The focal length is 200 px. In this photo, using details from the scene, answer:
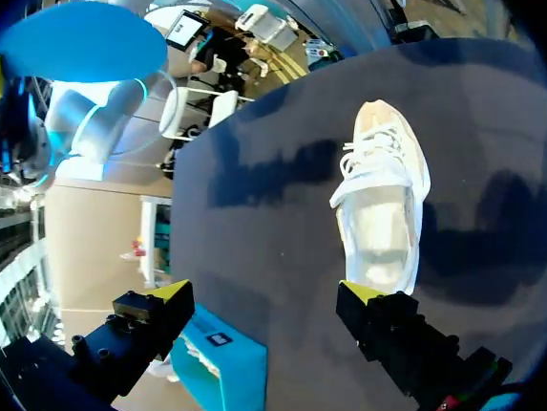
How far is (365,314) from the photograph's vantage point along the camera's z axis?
0.071 m

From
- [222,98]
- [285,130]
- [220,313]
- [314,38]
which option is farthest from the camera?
[222,98]

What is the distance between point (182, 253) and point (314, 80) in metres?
0.752

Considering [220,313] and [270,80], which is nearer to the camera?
[220,313]

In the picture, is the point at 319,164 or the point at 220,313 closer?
the point at 319,164

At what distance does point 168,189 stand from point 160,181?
0.134m

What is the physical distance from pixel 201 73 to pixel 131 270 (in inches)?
90.10

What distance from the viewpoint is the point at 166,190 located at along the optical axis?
2.026m

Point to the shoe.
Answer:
(383, 203)

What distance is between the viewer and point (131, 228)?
5.925ft

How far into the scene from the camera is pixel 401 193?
0.556ft

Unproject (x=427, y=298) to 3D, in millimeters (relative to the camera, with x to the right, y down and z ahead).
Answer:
(224, 133, 205)

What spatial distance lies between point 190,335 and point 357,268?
17.95 inches

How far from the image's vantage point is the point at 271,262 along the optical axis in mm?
419

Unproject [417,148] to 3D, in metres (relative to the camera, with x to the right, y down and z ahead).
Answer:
(0.196, -0.077, 0.215)

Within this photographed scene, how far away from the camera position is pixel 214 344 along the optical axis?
388mm

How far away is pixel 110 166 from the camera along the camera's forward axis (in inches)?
60.51

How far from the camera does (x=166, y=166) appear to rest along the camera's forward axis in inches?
60.71
